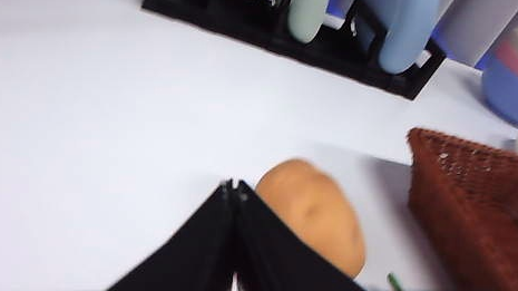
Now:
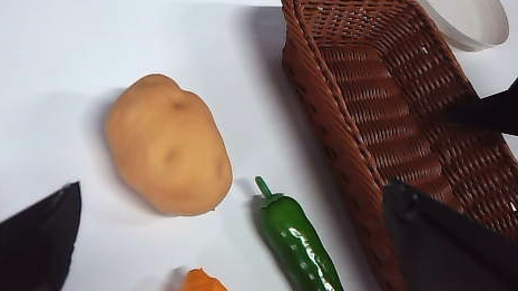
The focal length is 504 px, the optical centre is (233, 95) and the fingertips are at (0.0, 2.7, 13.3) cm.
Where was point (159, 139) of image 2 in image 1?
[301, 196]
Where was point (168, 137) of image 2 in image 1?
[308, 196]
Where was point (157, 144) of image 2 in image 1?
[299, 200]
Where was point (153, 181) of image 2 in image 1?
[296, 227]
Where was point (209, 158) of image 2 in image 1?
[345, 222]
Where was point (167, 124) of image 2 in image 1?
[308, 185]
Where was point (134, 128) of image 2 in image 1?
[280, 187]
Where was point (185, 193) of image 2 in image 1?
[323, 246]
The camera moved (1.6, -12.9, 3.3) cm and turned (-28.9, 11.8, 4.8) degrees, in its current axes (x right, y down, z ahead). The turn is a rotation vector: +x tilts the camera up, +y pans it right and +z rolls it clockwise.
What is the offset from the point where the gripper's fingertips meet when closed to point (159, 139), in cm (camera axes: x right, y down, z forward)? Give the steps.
Match in image 1: (301, 196)
Lens distortion: small
Without the rotation = (301, 196) rotated by (28.9, -11.8, -4.8) degrees = (192, -67)
Shift in y = -67 − 139 = -206 px
Pixels from centre = -67 − 95 = -162 px
Depth = (focal length × move down − pixels from centre × move ahead) ÷ shift = (504 × (-12.9) − (-162) × 3.3) ÷ (-206) = (-6501.6 − (-534.6)) ÷ (-206) = -5967 ÷ (-206) = 29.0 cm
Right of the camera = (x − centre x) × depth ÷ focal length = (159 − 233) × 29.0 ÷ 504 = -4.3 cm
Down from the camera = (y − centre y) × depth ÷ focal length = (139 − 95) × 29.0 ÷ 504 = 2.5 cm
From the fingertips = (right, down, depth) − fingertips = (-4.3, 2.5, 29.0) − (0.0, 2.7, 13.3) = (-4.3, -0.2, 15.7) cm
Between the fingers? no
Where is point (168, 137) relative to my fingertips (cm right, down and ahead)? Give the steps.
Match in image 1: (308, 196)
Lens distortion: small
Without the rotation = (308, 196) rotated by (28.9, -11.8, -4.8) degrees = (199, -67)
Shift in y = -67 − 137 = -204 px
Pixels from centre = -67 − 95 = -162 px
Depth = (focal length × move down − pixels from centre × move ahead) ÷ shift = (504 × (-12.9) − (-162) × 3.3) ÷ (-204) = (-6501.6 − (-534.6)) ÷ (-204) = -5967 ÷ (-204) = 29.2 cm
Right of the camera = (x − centre x) × depth ÷ focal length = (168 − 233) × 29.2 ÷ 504 = -3.8 cm
Down from the camera = (y − centre y) × depth ÷ focal length = (137 − 95) × 29.2 ÷ 504 = 2.4 cm
From the fingertips = (right, down, depth) − fingertips = (-3.8, 2.4, 29.2) − (0.0, 2.7, 13.3) = (-3.8, -0.3, 15.9) cm
Between the fingers? no
